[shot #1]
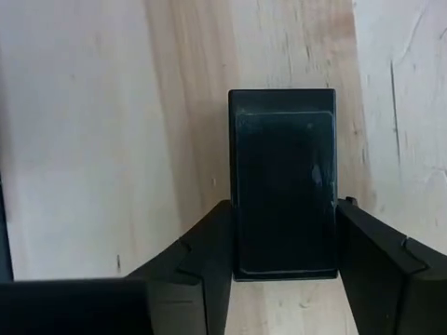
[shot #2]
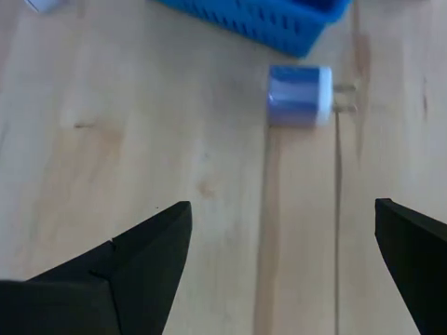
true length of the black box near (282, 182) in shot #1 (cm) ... 6
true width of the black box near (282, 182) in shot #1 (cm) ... 3
